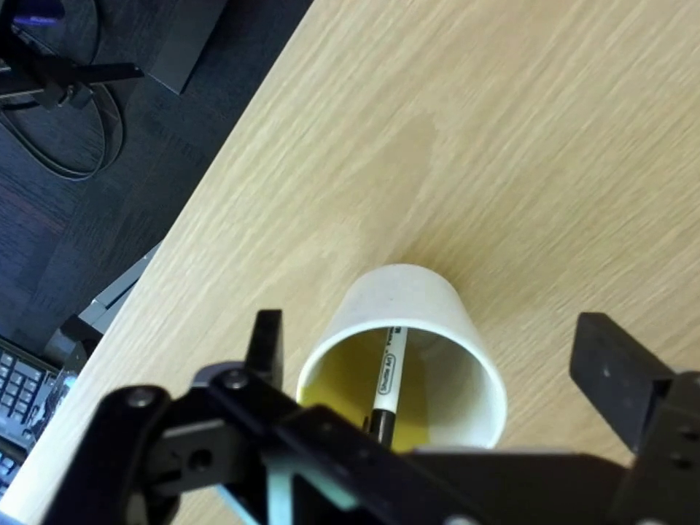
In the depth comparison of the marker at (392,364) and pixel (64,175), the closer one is the marker at (392,364).
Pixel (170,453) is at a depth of 10.6 centimetres.
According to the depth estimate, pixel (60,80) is 39.0 centimetres from the camera.
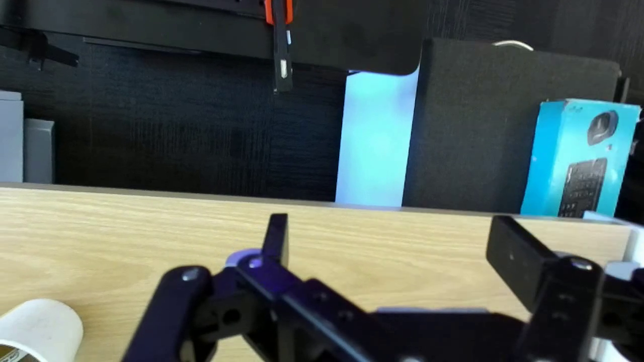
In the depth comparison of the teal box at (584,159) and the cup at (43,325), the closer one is the cup.
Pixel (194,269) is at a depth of 10.9 centimetres.
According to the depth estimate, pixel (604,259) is 53.7 centimetres from the camera.
